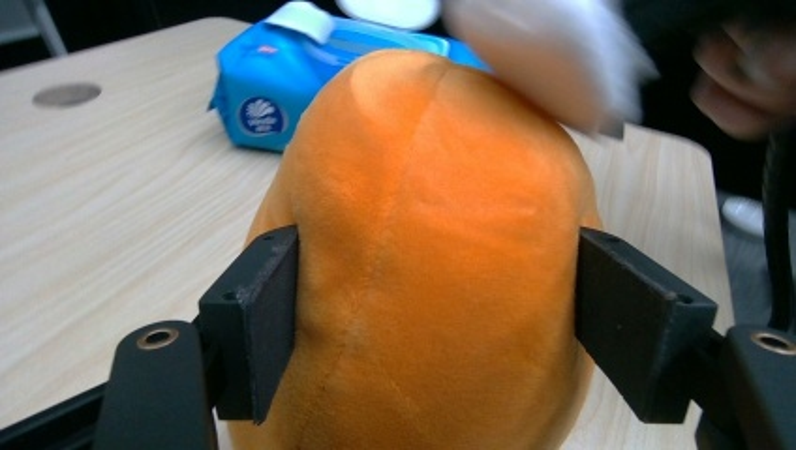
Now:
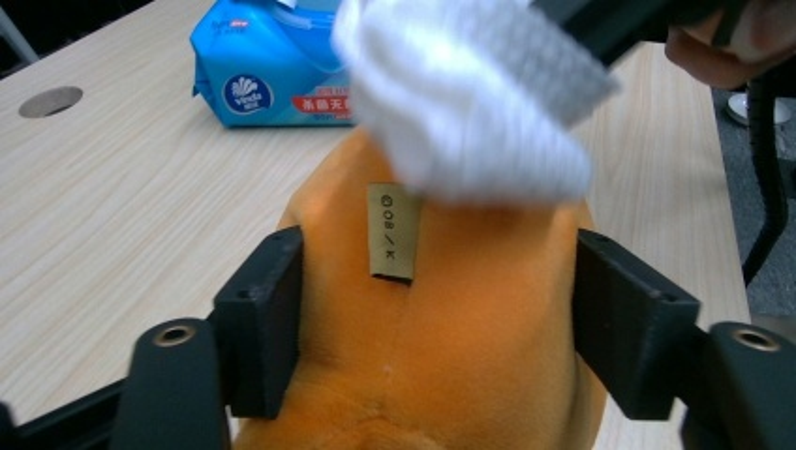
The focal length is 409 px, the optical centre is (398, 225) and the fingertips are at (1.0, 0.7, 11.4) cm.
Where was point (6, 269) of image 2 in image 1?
out of view
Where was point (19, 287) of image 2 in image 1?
out of view
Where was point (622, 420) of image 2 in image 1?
out of view
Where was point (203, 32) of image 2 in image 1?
[231, 52]
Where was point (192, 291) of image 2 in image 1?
[181, 290]
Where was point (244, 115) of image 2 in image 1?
[255, 136]
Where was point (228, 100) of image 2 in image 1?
[241, 119]
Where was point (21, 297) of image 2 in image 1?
out of view
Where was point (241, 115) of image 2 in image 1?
[251, 136]
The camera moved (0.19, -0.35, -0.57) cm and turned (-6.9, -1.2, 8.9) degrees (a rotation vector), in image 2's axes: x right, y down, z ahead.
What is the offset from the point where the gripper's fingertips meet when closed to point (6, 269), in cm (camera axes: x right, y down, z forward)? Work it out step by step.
Same point in image 1: out of view, so can't triangulate
Depth by eye ≈ 23.2 cm
Right of the camera ≈ -22.4 cm
Down from the camera ≈ 2.5 cm
Offset = (right, down, depth) − fingertips = (-22.4, 2.5, 23.2) − (1.0, 0.7, 11.4) = (-23.4, 1.8, 11.8) cm
Would closing now pinch that exact spot? no
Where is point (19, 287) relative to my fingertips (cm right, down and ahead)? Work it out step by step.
Same point in image 1: out of view, so can't triangulate
Depth by eye ≈ 22.2 cm
Right of the camera ≈ -20.8 cm
Down from the camera ≈ 3.4 cm
Offset = (right, down, depth) − fingertips = (-20.8, 3.4, 22.2) − (1.0, 0.7, 11.4) = (-21.8, 2.7, 10.8) cm
Would closing now pinch that exact spot? no
